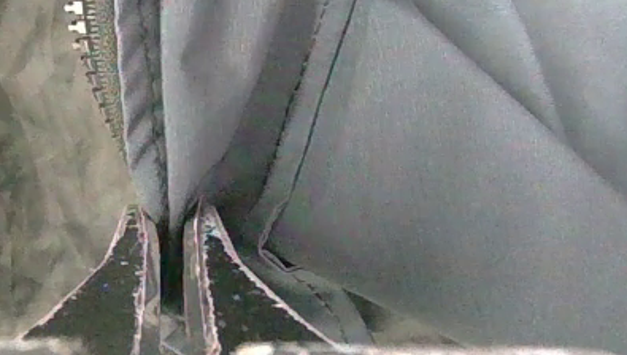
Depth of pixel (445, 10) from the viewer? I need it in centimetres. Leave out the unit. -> 20.4
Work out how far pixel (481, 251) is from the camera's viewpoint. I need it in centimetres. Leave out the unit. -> 19.4
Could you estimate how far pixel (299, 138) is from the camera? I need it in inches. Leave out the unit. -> 6.5
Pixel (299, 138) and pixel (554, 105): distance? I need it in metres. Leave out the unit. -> 0.081
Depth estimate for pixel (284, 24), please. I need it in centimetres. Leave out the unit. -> 15.2
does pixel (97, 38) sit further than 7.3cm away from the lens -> yes
